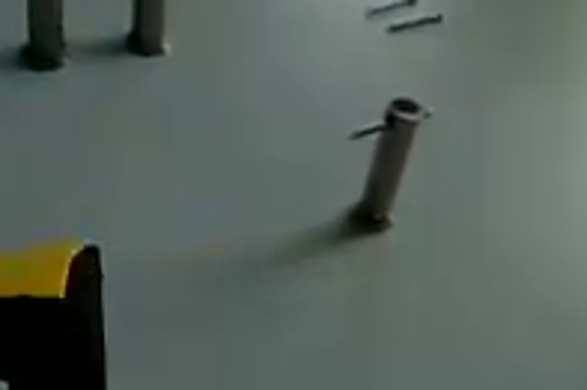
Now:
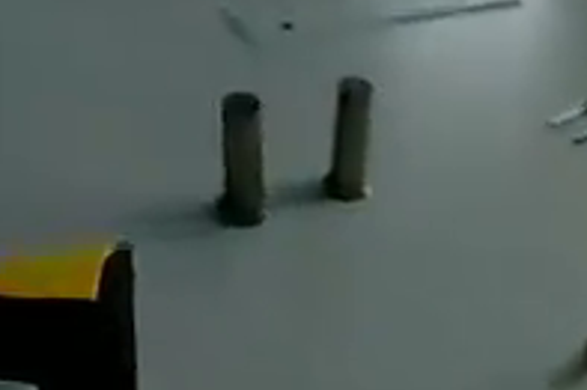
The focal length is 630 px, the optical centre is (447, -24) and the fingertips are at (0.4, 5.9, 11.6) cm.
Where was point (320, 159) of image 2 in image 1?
[123, 13]
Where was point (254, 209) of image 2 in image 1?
[53, 55]
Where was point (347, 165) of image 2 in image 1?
[147, 21]
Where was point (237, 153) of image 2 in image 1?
out of view
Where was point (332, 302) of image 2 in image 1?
[108, 144]
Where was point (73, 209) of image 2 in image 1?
out of view
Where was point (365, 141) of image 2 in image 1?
out of view
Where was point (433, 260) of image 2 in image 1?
[215, 116]
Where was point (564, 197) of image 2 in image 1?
[361, 74]
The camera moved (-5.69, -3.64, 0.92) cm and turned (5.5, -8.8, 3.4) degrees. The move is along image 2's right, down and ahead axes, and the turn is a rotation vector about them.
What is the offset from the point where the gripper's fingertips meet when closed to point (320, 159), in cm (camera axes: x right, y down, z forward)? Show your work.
In image 1: (123, 13)
Lens distortion: too large to triangulate
Depth by eye: about 34.5 cm
Right of the camera: about -7.3 cm
Down from the camera: about 10.5 cm
From the fingertips = (right, down, depth) - fingertips = (-7.3, 10.5, 34.5) - (0.4, 5.9, 11.6) = (-7.7, 4.6, 22.9) cm
Between the fingers? no
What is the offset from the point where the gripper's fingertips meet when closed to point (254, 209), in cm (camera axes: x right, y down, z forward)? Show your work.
In image 1: (53, 55)
Lens distortion: too large to triangulate
Depth by eye: about 28.1 cm
Right of the camera: about -9.4 cm
Down from the camera: about 11.4 cm
From the fingertips = (right, down, depth) - fingertips = (-9.4, 11.4, 28.1) - (0.4, 5.9, 11.6) = (-9.8, 5.5, 16.5) cm
Between the fingers? no
